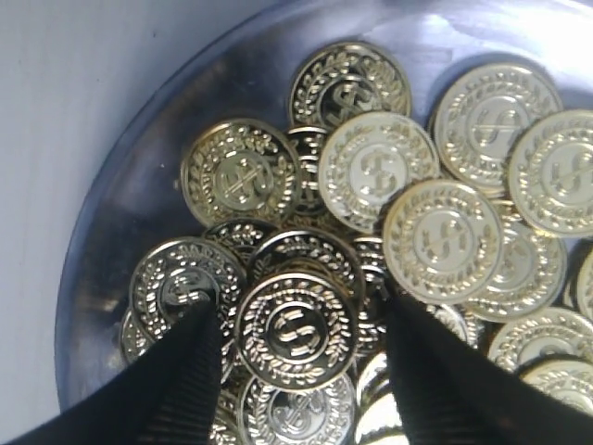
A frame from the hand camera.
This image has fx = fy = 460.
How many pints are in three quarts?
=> There are six pints in three quarts.
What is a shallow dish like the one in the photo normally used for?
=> It is normally used for holding or serving things.
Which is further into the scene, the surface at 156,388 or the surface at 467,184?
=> the surface at 467,184
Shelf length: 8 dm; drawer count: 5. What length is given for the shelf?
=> The shelf is 8 dm long.
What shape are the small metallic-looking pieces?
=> Round and flat
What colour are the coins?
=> Gold
